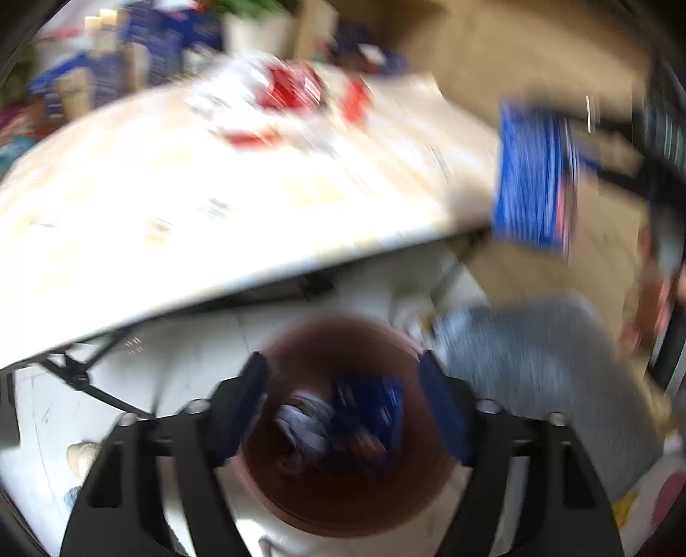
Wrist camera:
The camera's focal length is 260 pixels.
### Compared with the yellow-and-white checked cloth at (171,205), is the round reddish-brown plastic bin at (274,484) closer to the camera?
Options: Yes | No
No

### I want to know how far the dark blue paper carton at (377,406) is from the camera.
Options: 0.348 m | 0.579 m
0.348 m

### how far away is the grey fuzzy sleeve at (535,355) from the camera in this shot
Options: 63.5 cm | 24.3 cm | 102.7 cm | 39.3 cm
24.3 cm

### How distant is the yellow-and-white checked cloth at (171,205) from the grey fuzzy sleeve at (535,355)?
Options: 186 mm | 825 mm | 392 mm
392 mm

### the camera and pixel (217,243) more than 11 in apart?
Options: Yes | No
No

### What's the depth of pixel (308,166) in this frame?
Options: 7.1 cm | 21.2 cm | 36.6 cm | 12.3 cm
21.2 cm

